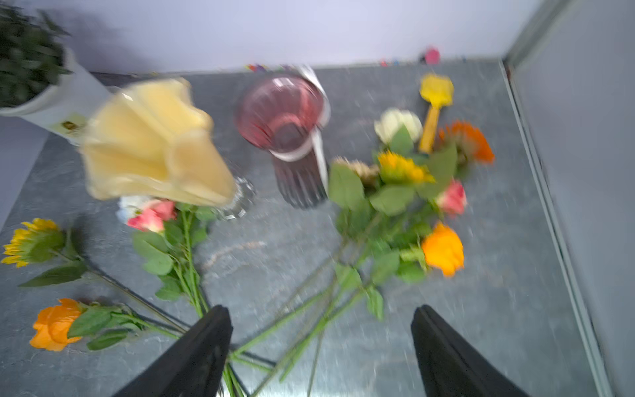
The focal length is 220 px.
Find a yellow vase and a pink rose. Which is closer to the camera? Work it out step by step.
Yellow vase: pixel (148, 151), depth ≈ 27.8 cm
Pink rose: pixel (450, 200), depth ≈ 35.9 cm
Comparison: 27.8 < 35.9
Closer: yellow vase
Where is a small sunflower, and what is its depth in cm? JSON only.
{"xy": [400, 170], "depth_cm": 35.5}
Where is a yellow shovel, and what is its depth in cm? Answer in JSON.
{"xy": [437, 88], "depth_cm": 47.7}
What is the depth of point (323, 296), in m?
0.381
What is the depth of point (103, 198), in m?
0.229
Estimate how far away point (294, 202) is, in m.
0.418
